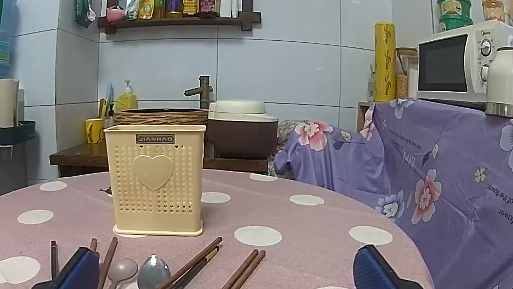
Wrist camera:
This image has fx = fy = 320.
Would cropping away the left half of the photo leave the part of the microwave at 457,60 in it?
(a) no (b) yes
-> b
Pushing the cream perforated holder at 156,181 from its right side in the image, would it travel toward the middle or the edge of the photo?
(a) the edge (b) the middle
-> a
